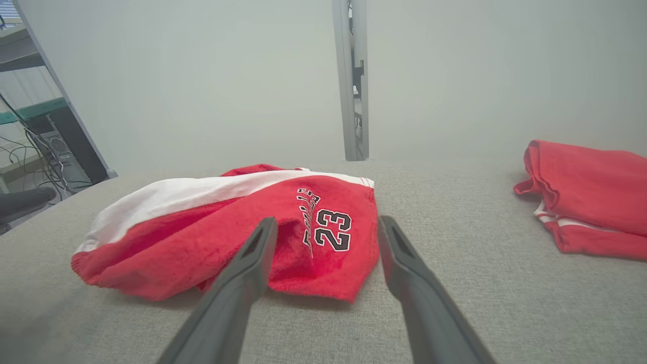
Find the distance between point (x=132, y=109) and the camera. [cm]
83.6

Which one is closer up, point (x=185, y=128) or point (x=601, y=275)?
point (x=601, y=275)

From where this photo was taken, how far away is point (x=422, y=23)? [cm]
56.9

Would point (x=229, y=251) be more than 40 cm from the camera in this shot? (yes/no)
no

